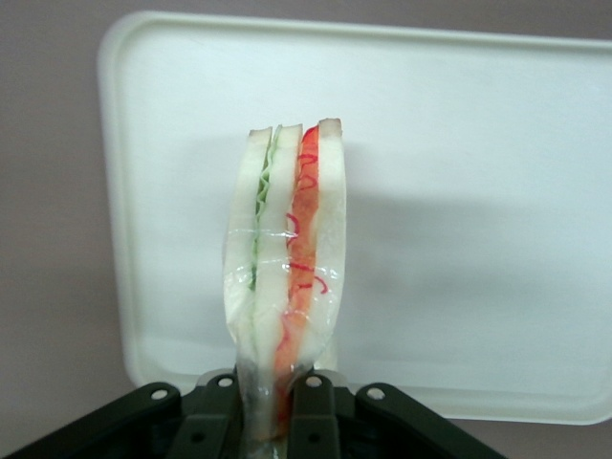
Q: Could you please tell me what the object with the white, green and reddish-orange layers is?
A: It is a sandwich in clear wrapping.
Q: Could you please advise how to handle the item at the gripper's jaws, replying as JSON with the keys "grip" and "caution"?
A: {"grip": "gentle and even on both sides", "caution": "avoid squeezing hard, as it is soft and could be crushed"}
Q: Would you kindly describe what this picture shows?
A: A black gripper is at a wrapped sandwich above a shallow white tray on a grey-brown surface.
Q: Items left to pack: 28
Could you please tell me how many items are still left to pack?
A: 28 items
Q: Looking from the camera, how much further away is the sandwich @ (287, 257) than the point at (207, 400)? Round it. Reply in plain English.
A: Relative to the point at (207, 400), the sandwich @ (287, 257) is further back by 1 inch.
